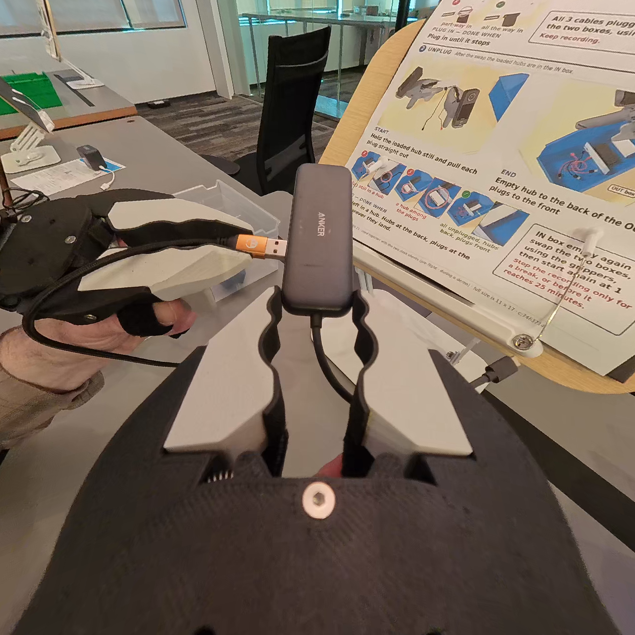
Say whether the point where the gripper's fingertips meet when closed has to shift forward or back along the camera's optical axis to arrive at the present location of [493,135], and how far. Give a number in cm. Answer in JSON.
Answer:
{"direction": "forward", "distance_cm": 7.0}

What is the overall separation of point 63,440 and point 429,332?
0.499 meters

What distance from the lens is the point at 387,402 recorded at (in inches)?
2.88

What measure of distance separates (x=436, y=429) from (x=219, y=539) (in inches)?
2.05

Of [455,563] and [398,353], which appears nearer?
[455,563]

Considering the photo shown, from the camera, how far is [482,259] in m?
0.214

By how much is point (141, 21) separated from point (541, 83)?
542.6cm

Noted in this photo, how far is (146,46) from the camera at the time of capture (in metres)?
3.546

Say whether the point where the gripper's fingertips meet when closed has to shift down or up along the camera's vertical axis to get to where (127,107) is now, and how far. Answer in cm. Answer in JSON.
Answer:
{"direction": "up", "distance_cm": 103.0}

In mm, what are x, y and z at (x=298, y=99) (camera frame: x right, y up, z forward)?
(-78, 885, 1080)

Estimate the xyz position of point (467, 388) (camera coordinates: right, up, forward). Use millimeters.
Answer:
(44, -21, 78)

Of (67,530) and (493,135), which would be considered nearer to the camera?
(67,530)

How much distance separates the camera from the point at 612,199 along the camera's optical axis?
18.5 centimetres

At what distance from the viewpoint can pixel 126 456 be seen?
60 mm

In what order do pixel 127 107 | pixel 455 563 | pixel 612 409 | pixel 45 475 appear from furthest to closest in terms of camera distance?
pixel 127 107
pixel 612 409
pixel 45 475
pixel 455 563

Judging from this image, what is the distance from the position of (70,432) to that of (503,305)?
1.576ft

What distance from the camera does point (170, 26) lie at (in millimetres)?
3617

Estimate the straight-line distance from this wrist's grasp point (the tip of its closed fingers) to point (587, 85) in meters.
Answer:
0.255

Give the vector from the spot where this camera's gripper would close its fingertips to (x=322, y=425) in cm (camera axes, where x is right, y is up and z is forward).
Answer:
(0.6, -14.8, 17.6)

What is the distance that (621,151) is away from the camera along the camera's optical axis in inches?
7.24

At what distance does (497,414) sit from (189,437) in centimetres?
7.9

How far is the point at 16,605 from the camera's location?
23.1 cm

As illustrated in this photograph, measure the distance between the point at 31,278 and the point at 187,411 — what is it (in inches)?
5.92

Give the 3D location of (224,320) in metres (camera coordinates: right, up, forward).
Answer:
(-0.151, -0.006, 0.433)

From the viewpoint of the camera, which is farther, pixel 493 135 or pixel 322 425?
pixel 322 425

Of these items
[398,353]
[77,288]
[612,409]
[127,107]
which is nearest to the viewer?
[398,353]

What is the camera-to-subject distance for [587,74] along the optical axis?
0.642ft
